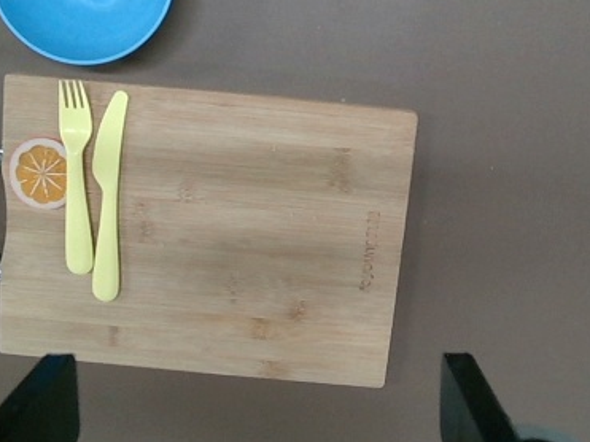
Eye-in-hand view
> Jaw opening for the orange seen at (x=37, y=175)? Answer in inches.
About 1.8 inches, judging by the image.
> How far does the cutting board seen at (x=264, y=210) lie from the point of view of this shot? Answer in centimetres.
Depth: 49.8 centimetres.
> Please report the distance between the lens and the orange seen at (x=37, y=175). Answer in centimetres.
It's 48.8 centimetres away.
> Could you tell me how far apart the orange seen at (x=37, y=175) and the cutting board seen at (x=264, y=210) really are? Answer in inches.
It's about 7.2 inches.
